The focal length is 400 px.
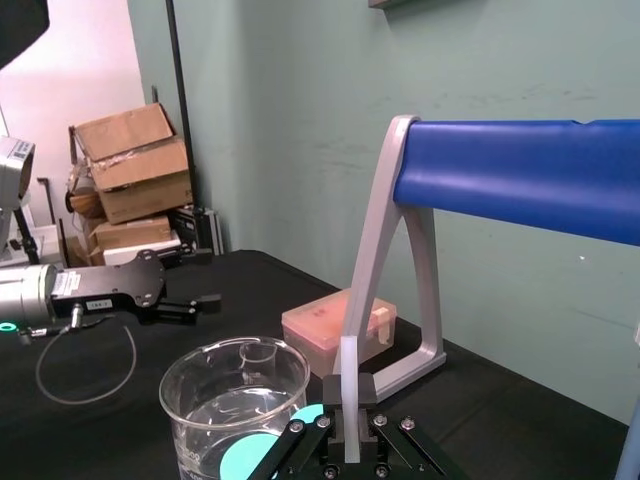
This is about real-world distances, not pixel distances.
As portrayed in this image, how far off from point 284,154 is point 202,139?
71.2 cm

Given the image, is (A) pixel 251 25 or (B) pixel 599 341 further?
(A) pixel 251 25

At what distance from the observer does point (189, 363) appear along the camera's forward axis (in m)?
0.28

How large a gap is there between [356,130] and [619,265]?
0.60 meters

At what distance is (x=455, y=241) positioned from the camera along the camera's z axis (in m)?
0.78

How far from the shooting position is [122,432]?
0.37 m

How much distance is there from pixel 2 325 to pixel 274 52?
1.04 metres

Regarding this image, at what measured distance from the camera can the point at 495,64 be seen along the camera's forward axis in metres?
0.64

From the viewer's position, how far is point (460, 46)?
2.230 ft

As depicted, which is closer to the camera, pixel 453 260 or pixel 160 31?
pixel 453 260

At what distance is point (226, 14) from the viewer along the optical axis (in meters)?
1.33

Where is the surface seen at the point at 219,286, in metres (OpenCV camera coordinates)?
(-0.182, 0.070, 0.686)

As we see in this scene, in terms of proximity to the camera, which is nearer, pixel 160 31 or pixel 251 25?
pixel 251 25

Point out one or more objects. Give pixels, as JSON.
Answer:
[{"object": "rod", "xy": [347, 366]}]

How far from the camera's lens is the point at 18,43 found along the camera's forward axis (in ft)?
3.25

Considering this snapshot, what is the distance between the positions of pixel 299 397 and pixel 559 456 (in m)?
0.25

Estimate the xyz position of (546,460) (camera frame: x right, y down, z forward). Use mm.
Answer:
(185, 178, 324)

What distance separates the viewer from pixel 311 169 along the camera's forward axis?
1127mm
